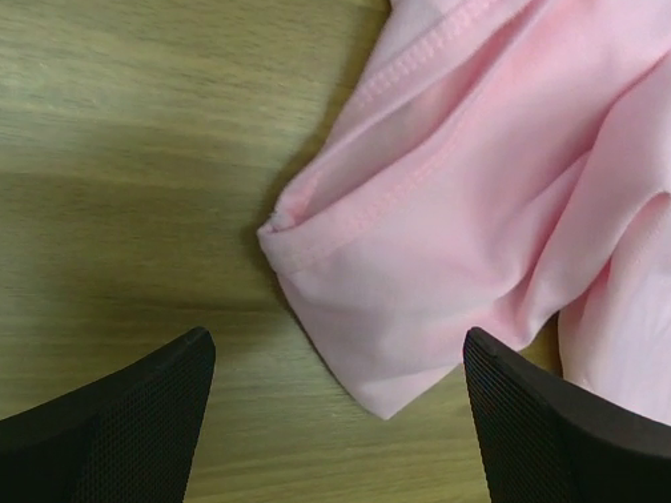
### Please compare the surface at (373, 301) and the surface at (131, 143) and say which is nearer to the camera. Format: JSON
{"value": "surface at (131, 143)"}

### Please compare the surface at (127, 284) and the surface at (567, 147) and say which is nearer to the camera. Format: JSON
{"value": "surface at (127, 284)"}

### Please compare the surface at (65, 44) and the surface at (575, 129) and say which is nearer to the camera. Format: JSON
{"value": "surface at (65, 44)"}

